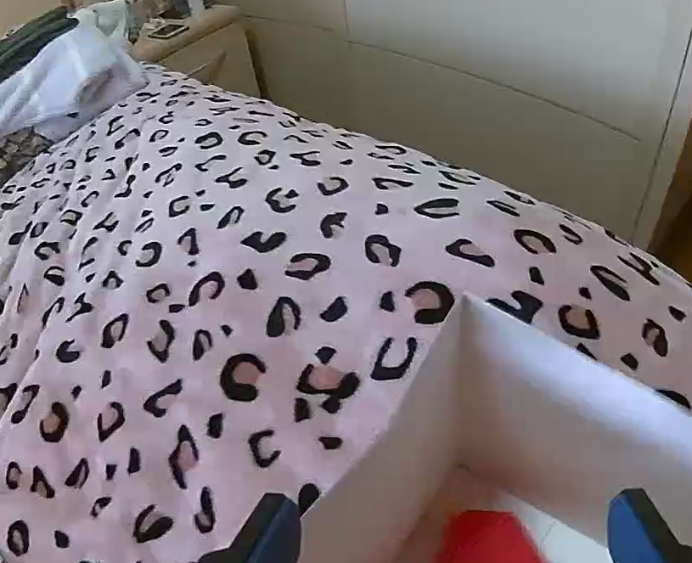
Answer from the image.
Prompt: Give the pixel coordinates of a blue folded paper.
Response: I can't tell, because I don't see any blue folded paper.

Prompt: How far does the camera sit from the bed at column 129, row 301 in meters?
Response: 0.441 metres.

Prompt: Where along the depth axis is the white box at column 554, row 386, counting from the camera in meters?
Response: 0.166 metres.

